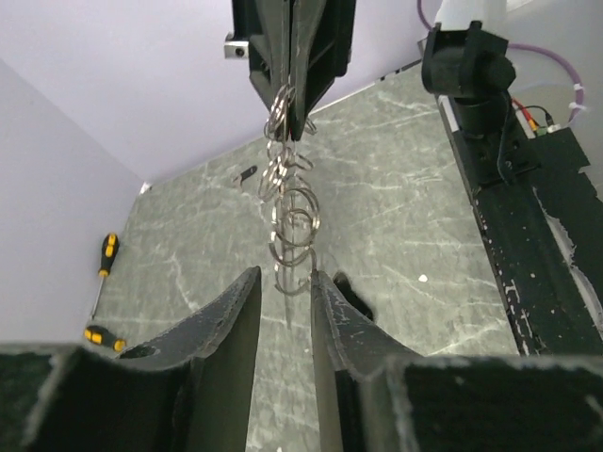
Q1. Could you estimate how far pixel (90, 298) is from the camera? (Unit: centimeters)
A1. Roughly 79.2 cm

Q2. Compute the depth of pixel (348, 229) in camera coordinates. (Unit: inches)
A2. Roughly 22.2 in

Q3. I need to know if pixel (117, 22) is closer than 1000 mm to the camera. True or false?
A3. True

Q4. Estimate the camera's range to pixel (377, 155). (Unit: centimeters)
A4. Roughly 62.4 cm

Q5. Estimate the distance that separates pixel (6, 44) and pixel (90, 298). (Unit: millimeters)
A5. Roughly 506 mm

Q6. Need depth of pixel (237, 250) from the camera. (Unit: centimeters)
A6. Roughly 66.0 cm

